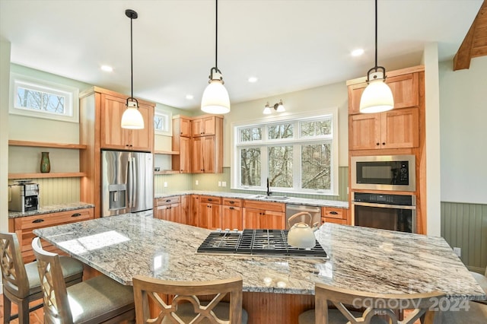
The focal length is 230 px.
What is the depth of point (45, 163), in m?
3.31
